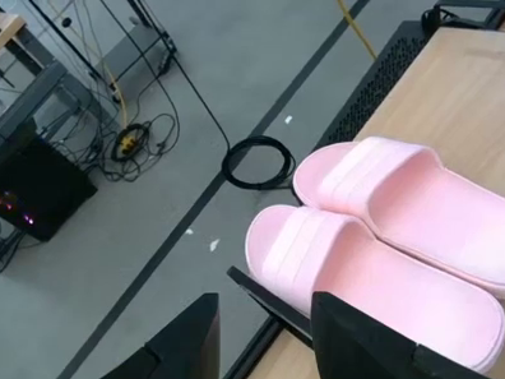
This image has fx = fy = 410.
The distance from the camera to the pink slide at pixel (378, 179) is 14 inches.
The pink slide at pixel (378, 179) lies to the gripper's right.
